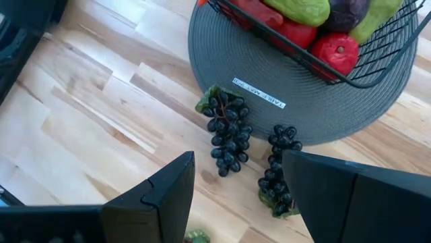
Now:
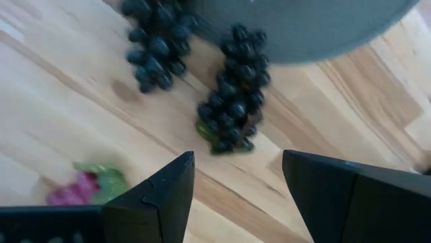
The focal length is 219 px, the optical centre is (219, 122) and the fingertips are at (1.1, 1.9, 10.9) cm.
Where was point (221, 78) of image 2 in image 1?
[271, 160]
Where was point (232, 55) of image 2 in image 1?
[276, 144]
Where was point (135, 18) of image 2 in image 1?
[216, 132]
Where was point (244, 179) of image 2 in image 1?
out of view
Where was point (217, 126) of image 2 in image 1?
[273, 193]
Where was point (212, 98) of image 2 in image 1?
[267, 174]
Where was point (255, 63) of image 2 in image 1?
[292, 147]
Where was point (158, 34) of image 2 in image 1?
[230, 139]
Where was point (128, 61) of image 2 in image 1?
[212, 156]
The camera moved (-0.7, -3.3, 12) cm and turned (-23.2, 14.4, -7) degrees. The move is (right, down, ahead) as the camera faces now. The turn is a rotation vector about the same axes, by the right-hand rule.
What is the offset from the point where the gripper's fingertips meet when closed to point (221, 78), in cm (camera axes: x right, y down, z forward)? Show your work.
Match in image 1: (271, 160)
Lens distortion: small
Corrected for the turn = (271, 160) rotated by (23.2, -14.4, 7) degrees = (215, 73)
Disparity in x = 215 − 221 = -6 px, too small to triangulate
Estimated depth ≈ 22.0 cm
Right of the camera = (x − centre x) × depth / focal length = (221 − 219) × 22.0 / 219 = 0.2 cm
Down from the camera = (y − centre y) × depth / focal length = (78 − 122) × 22.0 / 219 = -4.4 cm
Offset = (right, down, depth) − fingertips = (0.2, -4.4, 22.0) − (1.1, 1.9, 10.9) = (-0.9, -6.3, 11.1) cm
Between the fingers? no
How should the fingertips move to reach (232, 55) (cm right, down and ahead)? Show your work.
Match in image 1: (276, 144)
Lens distortion: small
Corrected for the turn = (276, 144) rotated by (23.2, -14.4, 7) degrees = (223, 57)
Disparity in x = 223 − 232 = -9 px, too small to triangulate
Estimated depth ≈ 21.1 cm
Right of the camera = (x − centre x) × depth / focal length = (232 − 219) × 21.1 / 219 = 1.3 cm
Down from the camera = (y − centre y) × depth / focal length = (55 − 122) × 21.1 / 219 = -6.5 cm
Offset = (right, down, depth) − fingertips = (1.3, -6.5, 21.1) − (1.1, 1.9, 10.9) = (0.2, -8.4, 10.2) cm
Between the fingers? no
